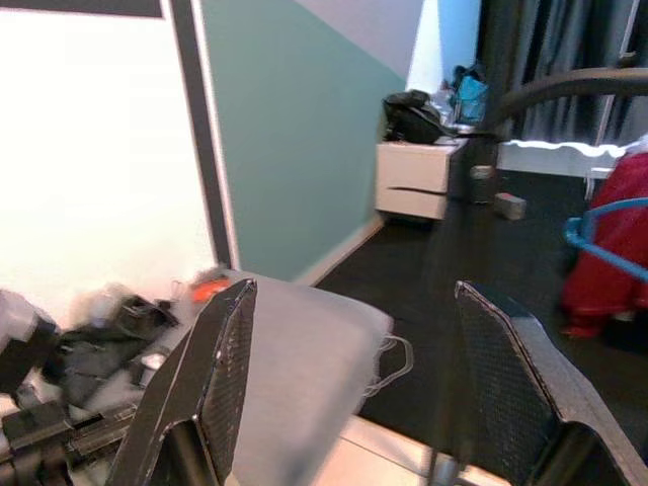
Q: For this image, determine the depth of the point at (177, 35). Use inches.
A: About 38.9 in.
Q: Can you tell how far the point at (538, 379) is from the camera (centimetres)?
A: About 7.1 cm.
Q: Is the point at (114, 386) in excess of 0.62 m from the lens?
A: Yes.
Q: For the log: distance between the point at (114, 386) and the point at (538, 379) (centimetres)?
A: About 89.1 cm.
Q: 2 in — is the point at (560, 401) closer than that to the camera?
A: No.
